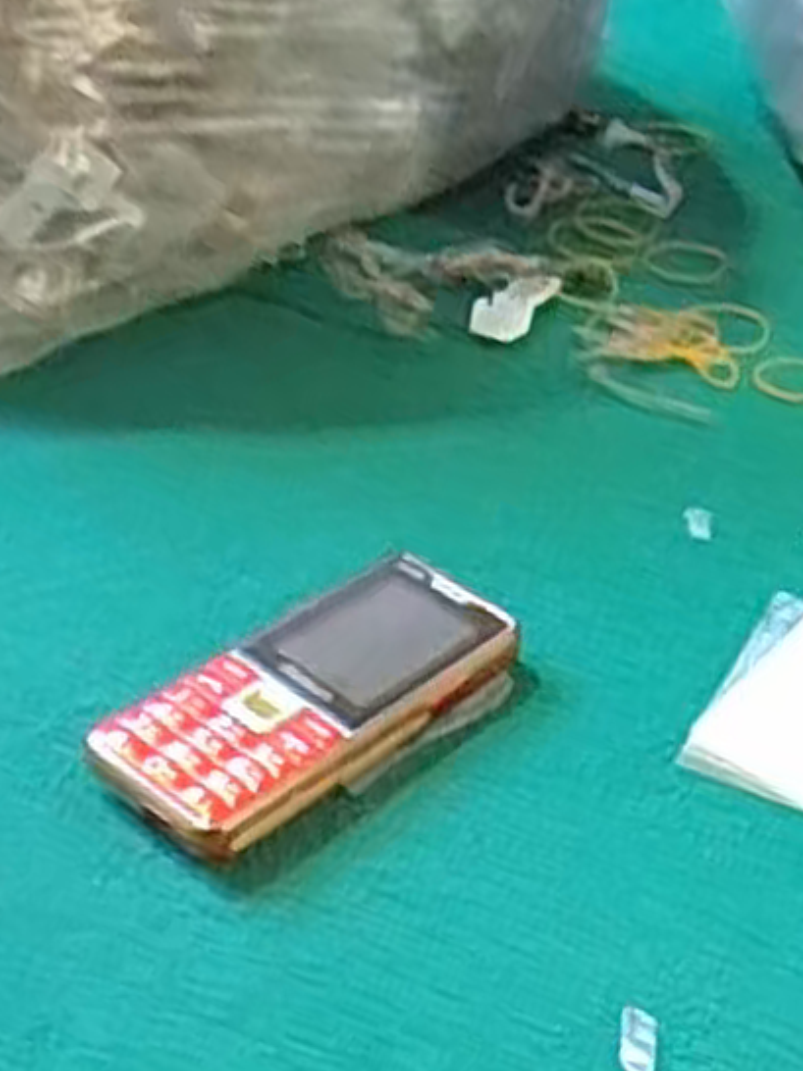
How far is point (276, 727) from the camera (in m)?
0.45
